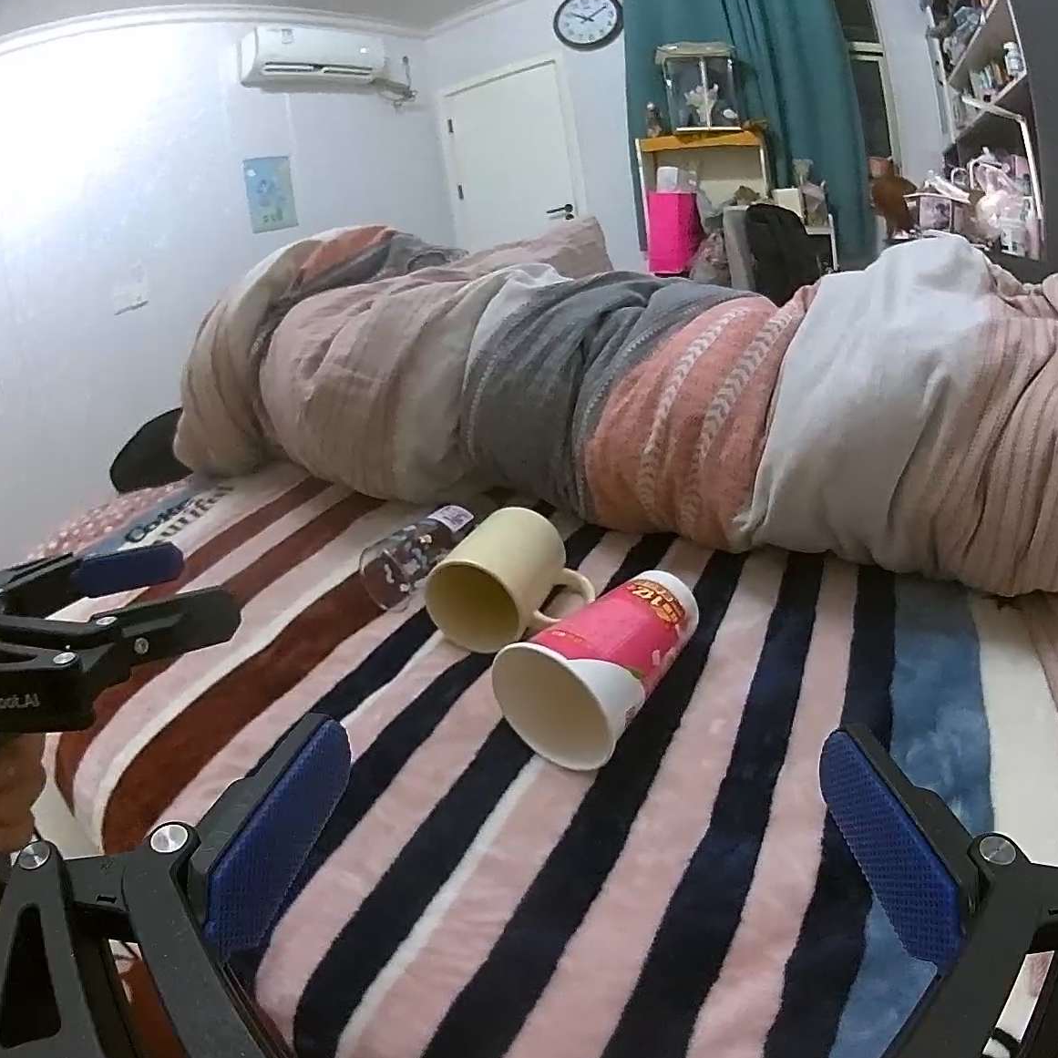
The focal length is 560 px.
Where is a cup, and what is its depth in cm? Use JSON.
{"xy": [638, 639], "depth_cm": 30.3}
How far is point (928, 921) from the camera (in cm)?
6.0
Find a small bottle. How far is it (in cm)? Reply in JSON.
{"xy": [400, 560], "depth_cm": 44.3}
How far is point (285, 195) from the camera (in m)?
2.046
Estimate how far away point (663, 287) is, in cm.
50.1
